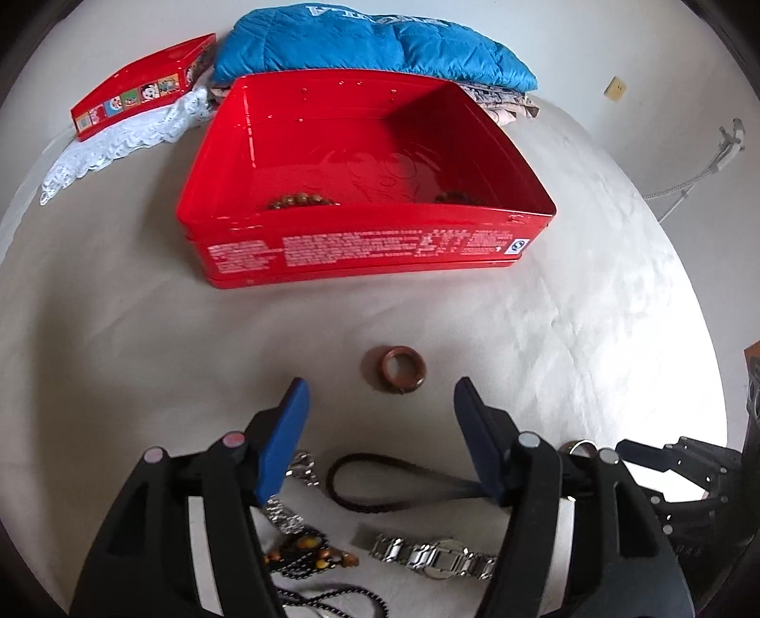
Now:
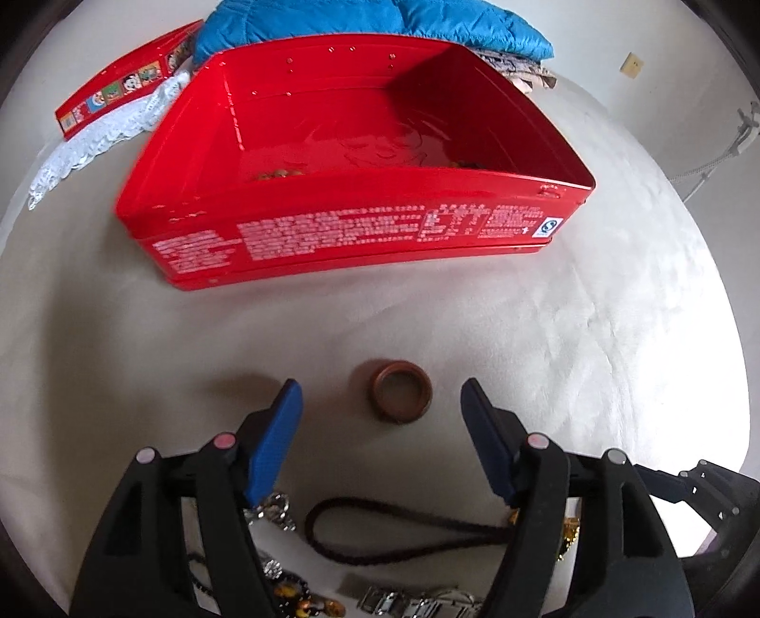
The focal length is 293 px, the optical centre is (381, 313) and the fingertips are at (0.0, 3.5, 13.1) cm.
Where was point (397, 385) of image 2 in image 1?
[399, 364]
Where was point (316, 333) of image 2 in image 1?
[334, 326]
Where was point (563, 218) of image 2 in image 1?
[529, 239]
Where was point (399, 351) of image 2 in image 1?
[399, 339]
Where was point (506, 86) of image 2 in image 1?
[489, 123]
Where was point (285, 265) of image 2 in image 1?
[312, 271]
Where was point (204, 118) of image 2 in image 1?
[228, 139]
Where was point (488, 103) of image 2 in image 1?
[473, 138]
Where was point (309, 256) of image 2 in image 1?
[332, 265]
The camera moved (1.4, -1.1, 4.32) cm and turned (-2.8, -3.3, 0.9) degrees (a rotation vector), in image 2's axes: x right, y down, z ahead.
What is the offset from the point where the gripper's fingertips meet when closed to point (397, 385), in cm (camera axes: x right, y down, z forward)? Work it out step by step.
In image 1: (399, 364)
Lens distortion: small
Corrected for the turn = (399, 364) rotated by (2.8, 3.3, -0.9) degrees = (417, 349)
Parallax in y = 349 − 385 = -36 px
Pixels from centre = 349 − 313 = 36 px
Depth = (focal length × move down − pixels from centre × move ahead) / parallax = (293 × (-1.1) − 36 × 4.32) / (-36) = (-322.3 − 155.52) / (-36) = -477.82 / (-36) = 13.3 cm
Right of the camera = (x − centre x) × depth / focal length = (397 − 381) × 13.3 / 293 = 0.7 cm
Down from the camera = (y − centre y) × depth / focal length = (385 − 313) × 13.3 / 293 = 3.3 cm
Offset = (right, down, depth) − fingertips = (0.7, 3.3, 13.3) − (0.0, 3.5, 13.1) = (0.7, -0.2, 0.2) cm
Between the fingers? yes
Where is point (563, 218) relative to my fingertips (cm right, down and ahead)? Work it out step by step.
In image 1: (529, 239)
Lens distortion: too large to triangulate
Depth by eye ≈ 14.4 cm
Right of the camera ≈ 10.9 cm
Down from the camera ≈ -5.7 cm
Offset = (right, down, depth) − fingertips = (10.9, -5.7, 14.4) − (0.0, 3.5, 13.1) = (10.9, -9.2, 1.3) cm
Between the fingers? no
